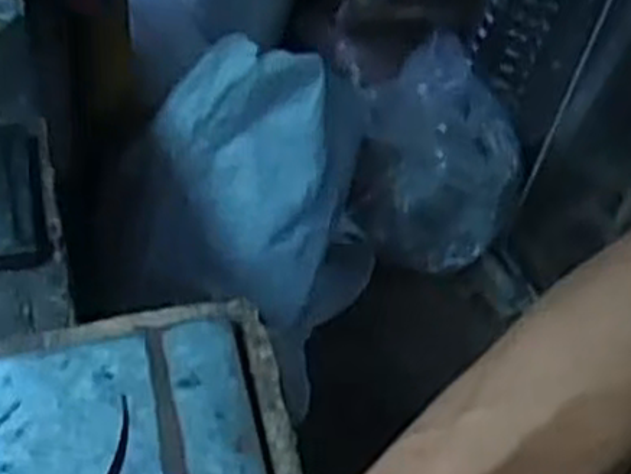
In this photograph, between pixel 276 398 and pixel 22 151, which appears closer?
pixel 276 398

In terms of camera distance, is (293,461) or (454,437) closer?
(454,437)

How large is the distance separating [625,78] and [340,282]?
0.606 m

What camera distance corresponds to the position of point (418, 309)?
1.892 meters

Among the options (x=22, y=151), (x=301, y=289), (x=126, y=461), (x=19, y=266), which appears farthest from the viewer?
(x=301, y=289)

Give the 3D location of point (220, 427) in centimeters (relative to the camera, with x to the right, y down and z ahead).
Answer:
(-5.2, 10.4, 56.7)

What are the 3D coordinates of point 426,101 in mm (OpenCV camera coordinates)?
(190, -230, 1770)

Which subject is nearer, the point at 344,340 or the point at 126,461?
the point at 126,461

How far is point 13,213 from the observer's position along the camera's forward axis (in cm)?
70.6

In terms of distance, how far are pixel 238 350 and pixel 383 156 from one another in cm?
122.5

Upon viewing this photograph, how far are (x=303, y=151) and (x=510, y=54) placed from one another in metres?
0.594

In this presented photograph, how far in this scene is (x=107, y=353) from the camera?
600mm

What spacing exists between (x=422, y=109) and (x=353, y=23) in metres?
0.356

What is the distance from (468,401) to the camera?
427 millimetres

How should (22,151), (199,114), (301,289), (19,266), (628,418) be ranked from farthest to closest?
(301,289)
(199,114)
(22,151)
(19,266)
(628,418)

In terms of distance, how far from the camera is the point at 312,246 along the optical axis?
1.399 meters

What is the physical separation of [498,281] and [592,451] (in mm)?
1486

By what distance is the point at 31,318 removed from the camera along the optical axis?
2.207 feet

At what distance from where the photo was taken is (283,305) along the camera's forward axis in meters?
1.405

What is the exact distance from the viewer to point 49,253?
70.1 cm

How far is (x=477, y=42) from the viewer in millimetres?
1801

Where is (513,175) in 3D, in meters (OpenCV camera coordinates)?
(0.341, -0.106, 1.788)

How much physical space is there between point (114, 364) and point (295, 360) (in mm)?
869
